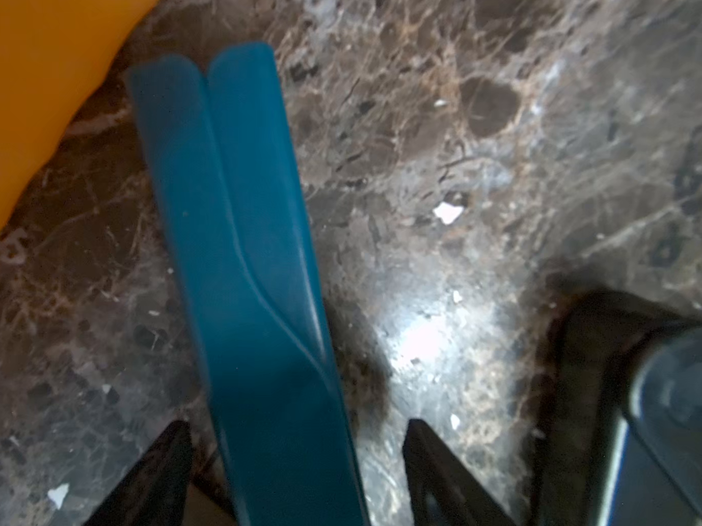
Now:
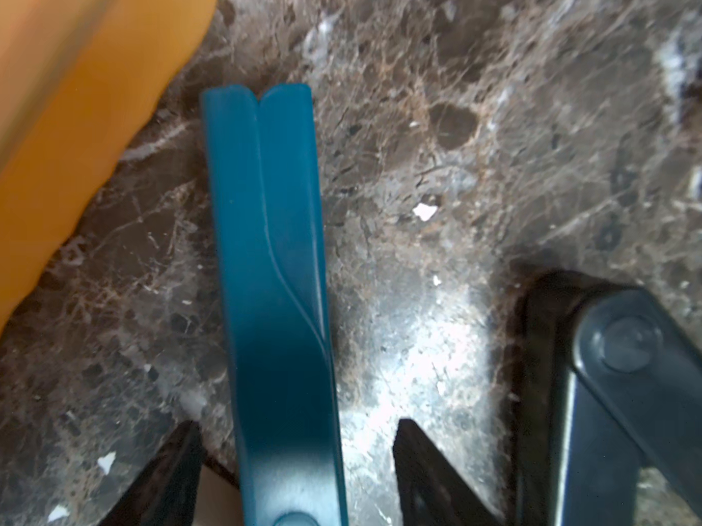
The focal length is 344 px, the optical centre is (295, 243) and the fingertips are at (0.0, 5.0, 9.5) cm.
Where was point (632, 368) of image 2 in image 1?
out of view
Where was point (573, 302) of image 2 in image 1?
[633, 338]
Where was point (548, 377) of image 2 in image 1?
[590, 420]
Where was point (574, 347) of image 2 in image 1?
[632, 393]
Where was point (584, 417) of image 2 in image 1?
[633, 473]
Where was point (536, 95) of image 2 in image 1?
[594, 73]
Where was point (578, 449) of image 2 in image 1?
[623, 506]
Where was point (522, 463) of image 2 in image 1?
[546, 508]
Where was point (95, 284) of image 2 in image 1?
[40, 287]
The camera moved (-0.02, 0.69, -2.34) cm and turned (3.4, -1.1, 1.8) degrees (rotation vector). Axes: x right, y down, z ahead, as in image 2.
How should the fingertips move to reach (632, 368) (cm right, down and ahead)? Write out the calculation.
In image 1: out of view, so can't triangulate
Depth: about 9.8 cm
Right of the camera: about 9.7 cm
Down from the camera: about 3.4 cm
From the fingertips = (right, down, depth) - fingertips = (9.7, 3.4, 9.8) - (0.0, 5.0, 9.5) = (9.7, -1.6, 0.3) cm
If I closed now, would that point be between the fingertips? no
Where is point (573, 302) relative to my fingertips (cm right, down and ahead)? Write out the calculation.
In image 1: (633, 338)
Lens distortion: small
Corrected for the turn = (633, 338) rotated by (-3.4, 1.1, -1.8) degrees = (656, 351)
Shift in x = 656 - 573 = 83 px
Pixels from centre = 656 - 295 = 361 px
Depth = (focal length * move right - pixels from centre * move ahead) / shift = (344 * (-0.02) - 361 * (-2.34)) / 83 = (-6.88 - (-844.74)) / 83 = 837.86 / 83 = 10.1 cm
Right of the camera = (x - centre x) * depth / focal length = (573 - 295) * 10.1 / 344 = 8.2 cm
Down from the camera = (y - centre y) * depth / focal length = (302 - 243) * 10.1 / 344 = 1.7 cm
From the fingertips = (right, down, depth) - fingertips = (8.2, 1.7, 10.1) - (0.0, 5.0, 9.5) = (8.2, -3.3, 0.6) cm
If I closed now, would that point be between the fingertips? no
